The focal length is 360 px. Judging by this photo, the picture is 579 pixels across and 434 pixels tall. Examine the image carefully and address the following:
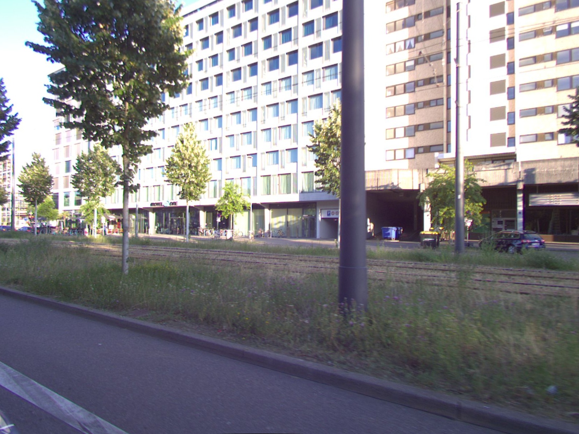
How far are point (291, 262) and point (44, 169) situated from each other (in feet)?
102

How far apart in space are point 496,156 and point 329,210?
57.8ft

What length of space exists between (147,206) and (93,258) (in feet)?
151

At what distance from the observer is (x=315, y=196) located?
1584 inches

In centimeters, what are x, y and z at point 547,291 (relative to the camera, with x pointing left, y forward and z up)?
(-501, 743, -142)

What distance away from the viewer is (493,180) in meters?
30.8

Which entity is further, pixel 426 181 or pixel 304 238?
pixel 304 238

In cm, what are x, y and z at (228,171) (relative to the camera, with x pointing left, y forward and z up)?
(802, 4678, 574)

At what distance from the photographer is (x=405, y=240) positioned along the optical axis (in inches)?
1567

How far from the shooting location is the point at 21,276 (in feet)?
24.7

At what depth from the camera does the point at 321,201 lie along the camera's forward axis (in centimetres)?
4112

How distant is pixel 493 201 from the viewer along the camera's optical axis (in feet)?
122

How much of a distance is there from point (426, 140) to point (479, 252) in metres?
36.1

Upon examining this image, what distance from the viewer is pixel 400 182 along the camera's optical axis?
3345 centimetres

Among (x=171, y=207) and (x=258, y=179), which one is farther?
(x=171, y=207)

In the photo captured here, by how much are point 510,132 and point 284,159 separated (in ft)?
82.7

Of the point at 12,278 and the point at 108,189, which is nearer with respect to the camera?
the point at 12,278

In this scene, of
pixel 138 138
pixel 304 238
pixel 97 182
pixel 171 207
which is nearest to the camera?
pixel 138 138

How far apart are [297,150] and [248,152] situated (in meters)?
7.20

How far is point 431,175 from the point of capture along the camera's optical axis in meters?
28.1

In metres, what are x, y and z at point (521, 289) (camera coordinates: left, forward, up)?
(-4.58, 7.53, -1.41)

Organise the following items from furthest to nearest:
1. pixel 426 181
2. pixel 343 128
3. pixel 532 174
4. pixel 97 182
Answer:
pixel 426 181 > pixel 532 174 > pixel 97 182 > pixel 343 128

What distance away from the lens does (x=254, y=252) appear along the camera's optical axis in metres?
17.0
